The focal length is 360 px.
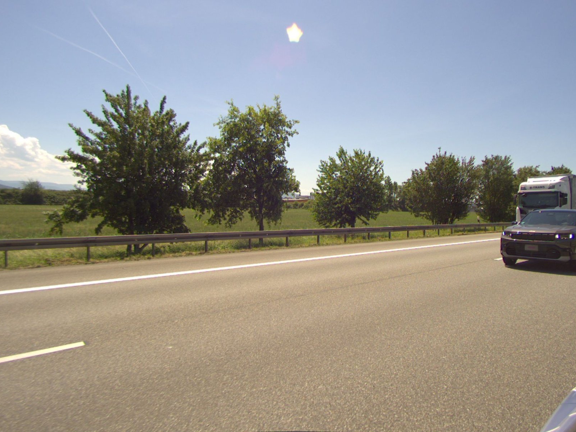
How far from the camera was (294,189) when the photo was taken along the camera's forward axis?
2246 cm

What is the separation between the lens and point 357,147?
27.8 m

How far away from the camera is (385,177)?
2651 centimetres

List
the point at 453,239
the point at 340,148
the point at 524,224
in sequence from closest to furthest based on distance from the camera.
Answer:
the point at 524,224 < the point at 453,239 < the point at 340,148

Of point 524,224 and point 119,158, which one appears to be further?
point 119,158

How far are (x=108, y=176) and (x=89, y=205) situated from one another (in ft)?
4.42

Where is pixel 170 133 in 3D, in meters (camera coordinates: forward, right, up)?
(16.16, -5.27, 3.55)

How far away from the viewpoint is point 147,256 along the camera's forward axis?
11730 mm

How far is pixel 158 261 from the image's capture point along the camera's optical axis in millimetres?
10932

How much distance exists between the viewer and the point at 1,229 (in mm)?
32926

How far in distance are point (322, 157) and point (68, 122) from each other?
19262 mm

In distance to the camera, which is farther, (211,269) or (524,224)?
(524,224)

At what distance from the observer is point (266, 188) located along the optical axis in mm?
19019

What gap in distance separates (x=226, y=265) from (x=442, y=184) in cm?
2684

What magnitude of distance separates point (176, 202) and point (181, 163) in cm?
171

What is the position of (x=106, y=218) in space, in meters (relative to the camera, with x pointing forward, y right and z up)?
(14.85, -7.41, -0.11)

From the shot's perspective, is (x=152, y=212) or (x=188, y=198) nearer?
(x=152, y=212)

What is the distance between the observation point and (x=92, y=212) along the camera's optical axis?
1581cm

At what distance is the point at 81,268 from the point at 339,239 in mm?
13896

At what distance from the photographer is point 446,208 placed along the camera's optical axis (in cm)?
3249

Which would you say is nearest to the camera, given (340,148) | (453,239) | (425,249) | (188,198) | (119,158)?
(425,249)

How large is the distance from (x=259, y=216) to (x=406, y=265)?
10.7m

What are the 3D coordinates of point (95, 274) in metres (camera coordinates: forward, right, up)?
(8.53, -4.50, -1.33)
